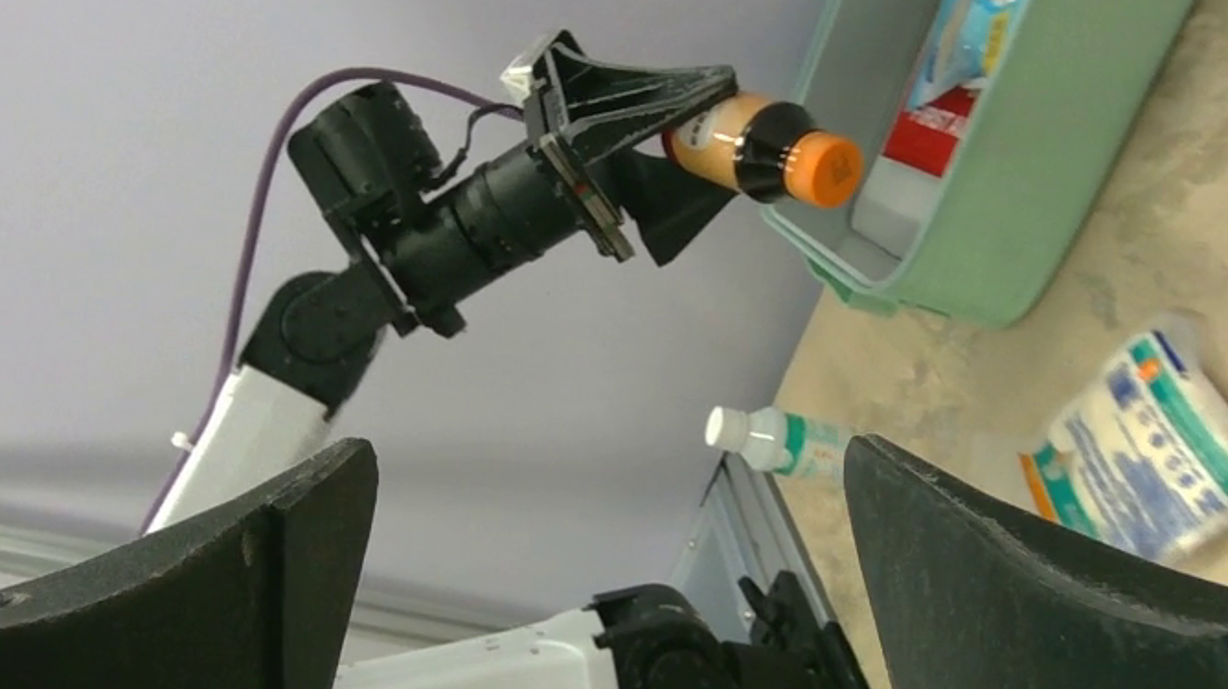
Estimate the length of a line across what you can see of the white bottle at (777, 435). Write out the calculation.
Actual span ≈ 4.2 cm
Edges: (769, 470), (783, 411)
Span in pixels = √((783 − 769)² + (470 − 411)²) = 61 px
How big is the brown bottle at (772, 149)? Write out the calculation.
Actual span ≈ 7.9 cm
Edges: (693, 118), (859, 184)
Span in pixels = √((859 − 693)² + (184 − 118)²) = 179 px
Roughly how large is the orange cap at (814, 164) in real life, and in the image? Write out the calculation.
Actual span ≈ 3.5 cm
Edges: (787, 154), (859, 183)
Span in pixels = √((859 − 787)² + (183 − 154)²) = 78 px
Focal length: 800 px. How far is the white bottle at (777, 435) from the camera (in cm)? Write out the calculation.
Distance from the camera = focal length × actual span ÷ span in pixels = 800 × 4.2 ÷ 61 = 55.1 cm
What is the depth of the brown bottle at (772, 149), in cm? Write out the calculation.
Distance from the camera = focal length × actual span ÷ span in pixels = 800 × 7.9 ÷ 179 = 35.3 cm
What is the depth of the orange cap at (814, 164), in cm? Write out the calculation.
Distance from the camera = focal length × actual span ÷ span in pixels = 800 × 3.5 ÷ 78 = 35.9 cm
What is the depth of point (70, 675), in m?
0.066
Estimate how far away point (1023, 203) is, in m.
0.385
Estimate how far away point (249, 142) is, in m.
0.625
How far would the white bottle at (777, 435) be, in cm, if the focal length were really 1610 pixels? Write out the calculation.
Distance from the camera = focal length × actual span ÷ span in pixels = 1610 × 4.2 ÷ 61 = 110.9 cm
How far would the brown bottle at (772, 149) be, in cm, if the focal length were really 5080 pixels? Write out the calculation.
Distance from the camera = focal length × actual span ÷ span in pixels = 5080 × 7.9 ÷ 179 = 224.2 cm
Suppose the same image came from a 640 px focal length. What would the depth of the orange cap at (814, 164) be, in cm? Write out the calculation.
Distance from the camera = focal length × actual span ÷ span in pixels = 640 × 3.5 ÷ 78 = 28.7 cm
